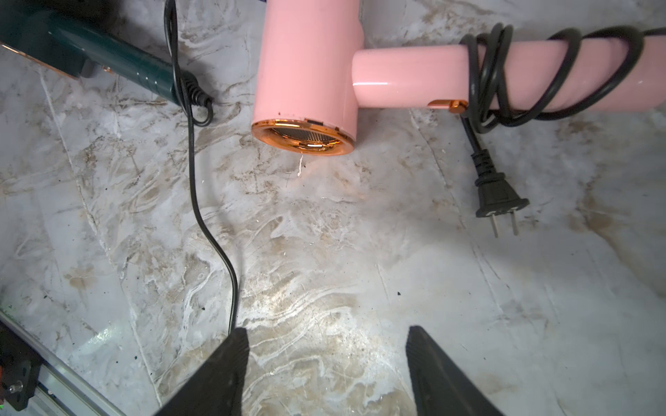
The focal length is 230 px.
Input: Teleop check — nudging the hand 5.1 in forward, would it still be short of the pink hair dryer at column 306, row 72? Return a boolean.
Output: False
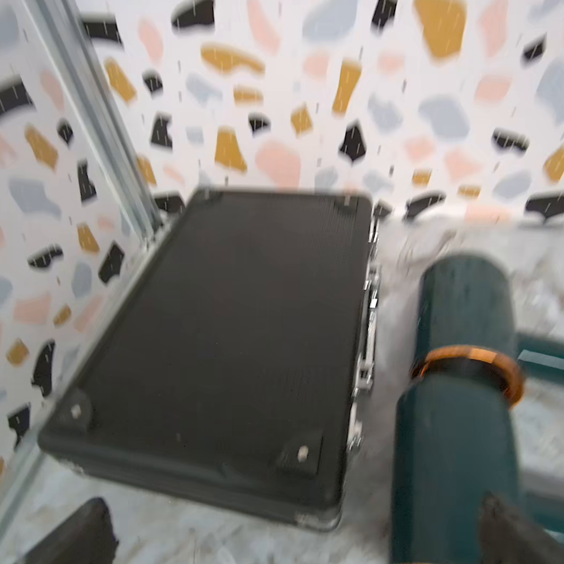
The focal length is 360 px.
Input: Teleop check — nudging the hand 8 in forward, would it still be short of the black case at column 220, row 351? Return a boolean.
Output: False
